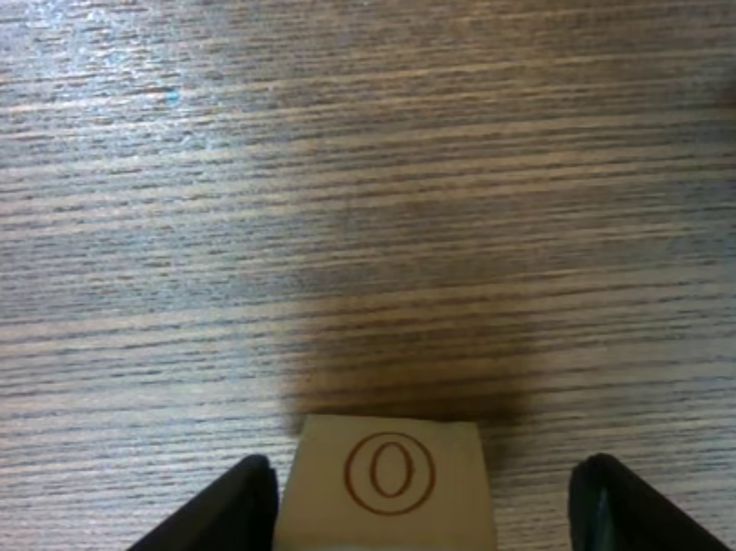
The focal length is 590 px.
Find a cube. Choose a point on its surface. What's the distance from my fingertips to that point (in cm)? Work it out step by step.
Where the fingertips would meet: pixel (429, 484), depth: about 9.5 cm
Cube: pixel (386, 539), depth: about 8.0 cm
Forward = object depth - fingertip depth = 8.0 - 9.5 = -1.5 cm
Right of the fingertips: about -0.6 cm
Down from the fingertips: about 0.2 cm
Straight-line distance = sqrt(forward^2 + right^2 + down^2) = sqrt((-1.5)^2 + (-0.6)^2 + 0.2^2) = 1.6 cm
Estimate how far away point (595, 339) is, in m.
0.103
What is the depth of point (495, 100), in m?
0.088
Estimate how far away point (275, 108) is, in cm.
8.8
